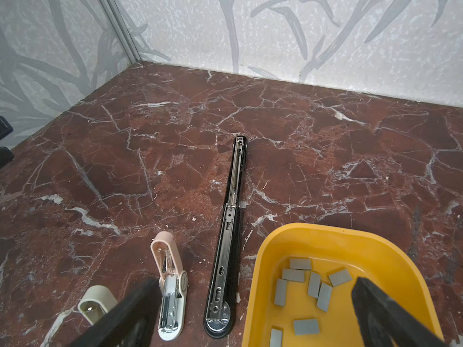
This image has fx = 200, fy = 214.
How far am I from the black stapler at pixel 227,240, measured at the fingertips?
172 millimetres

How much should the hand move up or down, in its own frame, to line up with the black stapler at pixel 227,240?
103 millimetres down

